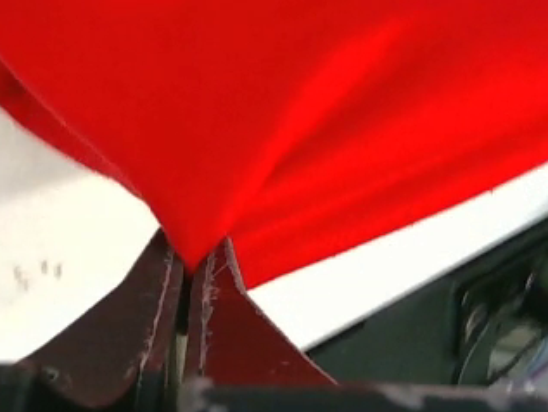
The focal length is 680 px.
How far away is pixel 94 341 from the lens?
85 millimetres

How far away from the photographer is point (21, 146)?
0.269 meters

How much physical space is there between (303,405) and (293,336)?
39.1 cm

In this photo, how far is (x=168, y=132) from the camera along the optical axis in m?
0.156

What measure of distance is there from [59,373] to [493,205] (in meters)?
0.480

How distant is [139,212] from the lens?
317mm

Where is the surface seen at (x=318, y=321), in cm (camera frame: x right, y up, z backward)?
(2.7, -7.1, -42.9)

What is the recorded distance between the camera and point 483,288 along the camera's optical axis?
52.8 cm

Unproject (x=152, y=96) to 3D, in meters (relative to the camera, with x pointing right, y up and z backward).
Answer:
(-0.031, 0.028, -0.170)

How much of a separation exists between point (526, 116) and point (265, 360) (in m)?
0.174

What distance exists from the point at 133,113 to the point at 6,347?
17.7 cm

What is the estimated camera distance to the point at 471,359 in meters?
0.548

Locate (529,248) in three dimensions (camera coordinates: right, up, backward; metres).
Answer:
(0.202, -0.033, -0.559)

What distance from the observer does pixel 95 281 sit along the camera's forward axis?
31.3cm

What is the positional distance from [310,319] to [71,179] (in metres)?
0.190

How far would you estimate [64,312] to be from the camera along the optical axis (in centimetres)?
30.8

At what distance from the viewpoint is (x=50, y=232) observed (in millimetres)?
290

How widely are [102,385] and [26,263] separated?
23.5 cm
